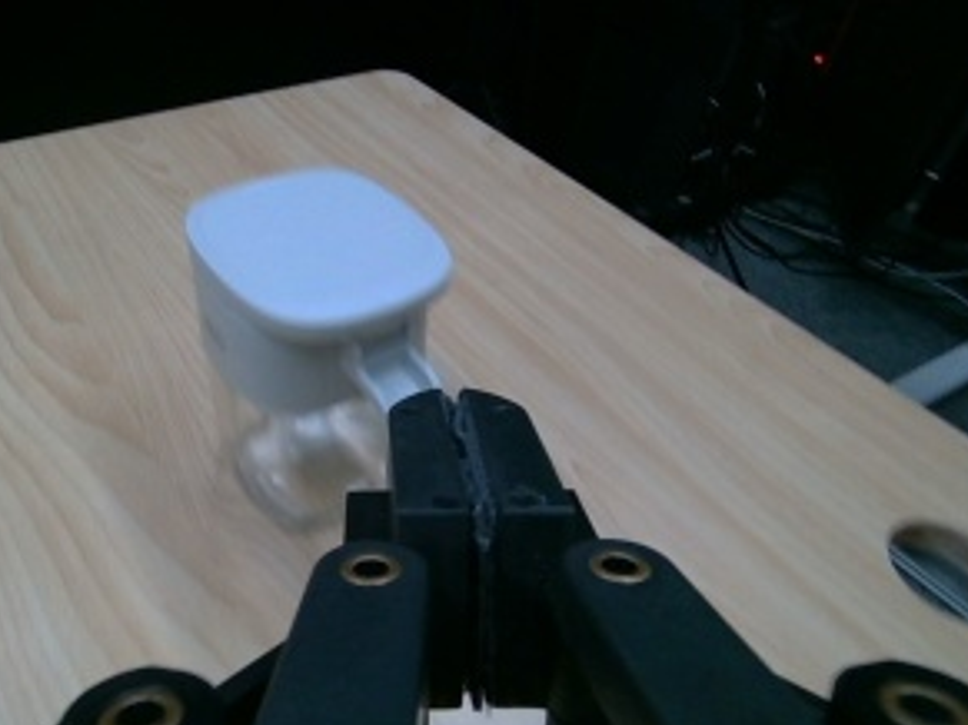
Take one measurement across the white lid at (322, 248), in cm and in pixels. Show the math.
True size ≈ 7.3 cm
Edges: (218, 275), (428, 222)
Apparent size = √((428 - 218)² + (275 - 222)²) = 217 px
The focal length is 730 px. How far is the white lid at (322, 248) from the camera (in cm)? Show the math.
Depth = focal length × true size / apparent size = 730 × 7.3 / 217 = 24.6 cm
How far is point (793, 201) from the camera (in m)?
1.819
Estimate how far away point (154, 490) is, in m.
0.303
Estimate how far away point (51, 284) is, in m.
0.395
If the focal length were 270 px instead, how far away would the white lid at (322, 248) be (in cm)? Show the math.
Depth = focal length × true size / apparent size = 270 × 7.3 / 217 = 9.1 cm
